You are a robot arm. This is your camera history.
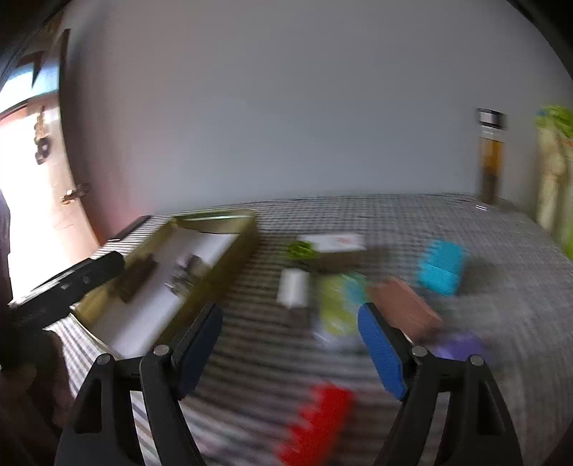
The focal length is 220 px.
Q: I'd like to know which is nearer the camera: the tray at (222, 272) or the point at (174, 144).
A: The closer one is the tray at (222, 272).
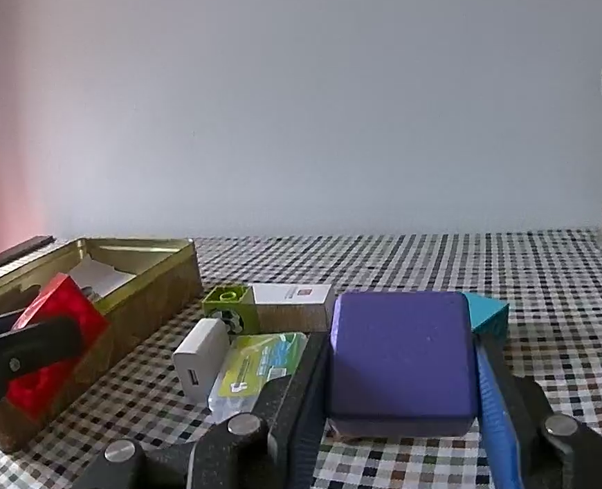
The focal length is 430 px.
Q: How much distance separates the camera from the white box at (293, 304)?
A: Depth: 32.7 cm.
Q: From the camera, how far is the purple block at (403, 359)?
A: Maybe 10.3 cm.
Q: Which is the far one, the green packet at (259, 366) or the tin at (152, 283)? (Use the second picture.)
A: It's the tin.
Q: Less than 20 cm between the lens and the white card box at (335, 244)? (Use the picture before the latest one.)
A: No
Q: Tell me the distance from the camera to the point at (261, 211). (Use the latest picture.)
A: Approximately 61.8 cm.
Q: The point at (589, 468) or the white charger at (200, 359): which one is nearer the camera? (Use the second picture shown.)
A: It's the point at (589, 468).
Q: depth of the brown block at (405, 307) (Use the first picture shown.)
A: About 17.1 cm from the camera.
